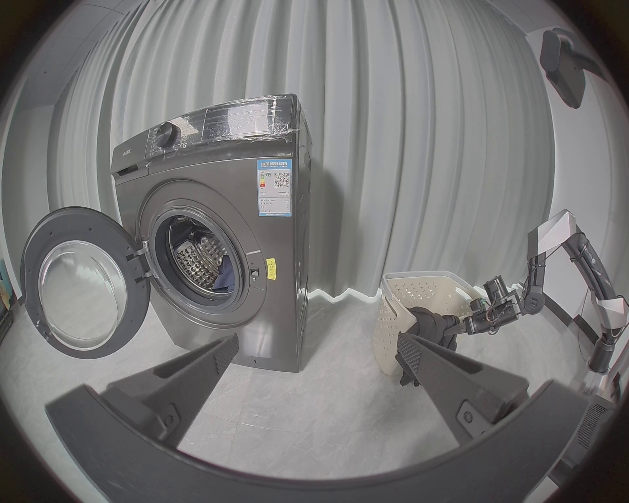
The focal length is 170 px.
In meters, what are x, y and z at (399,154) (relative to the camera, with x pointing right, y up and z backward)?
(0.407, 0.461, -0.696)

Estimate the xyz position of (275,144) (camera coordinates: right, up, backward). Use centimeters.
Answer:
(-7.1, 19.2, -27.4)

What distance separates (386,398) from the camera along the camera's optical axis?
46.8cm

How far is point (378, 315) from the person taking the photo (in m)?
0.633

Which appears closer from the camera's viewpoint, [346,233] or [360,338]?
[360,338]

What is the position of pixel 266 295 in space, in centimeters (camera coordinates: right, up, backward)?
(-11.9, -11.3, -41.1)

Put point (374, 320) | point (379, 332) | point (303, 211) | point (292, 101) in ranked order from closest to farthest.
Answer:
point (292, 101) < point (303, 211) < point (379, 332) < point (374, 320)

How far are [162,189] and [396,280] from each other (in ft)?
2.707

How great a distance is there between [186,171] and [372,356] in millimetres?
905

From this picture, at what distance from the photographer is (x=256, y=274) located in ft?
1.294

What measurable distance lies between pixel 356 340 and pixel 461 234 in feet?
2.978

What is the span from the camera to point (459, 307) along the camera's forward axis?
56.5 centimetres

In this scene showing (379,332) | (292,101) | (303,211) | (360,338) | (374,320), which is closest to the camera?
(292,101)

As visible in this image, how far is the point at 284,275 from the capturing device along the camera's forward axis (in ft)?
1.260

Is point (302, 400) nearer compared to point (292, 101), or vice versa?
point (292, 101)

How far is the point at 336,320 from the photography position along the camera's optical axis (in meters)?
0.866

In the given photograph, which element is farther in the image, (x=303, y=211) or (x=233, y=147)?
(x=303, y=211)

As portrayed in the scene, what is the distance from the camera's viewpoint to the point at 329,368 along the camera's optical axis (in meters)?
0.606

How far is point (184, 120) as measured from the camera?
253 mm

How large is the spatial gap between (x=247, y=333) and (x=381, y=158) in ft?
3.066

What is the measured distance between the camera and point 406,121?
679 millimetres

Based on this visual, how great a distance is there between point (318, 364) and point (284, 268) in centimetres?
50.4

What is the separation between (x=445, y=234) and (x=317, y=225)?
2.559 ft
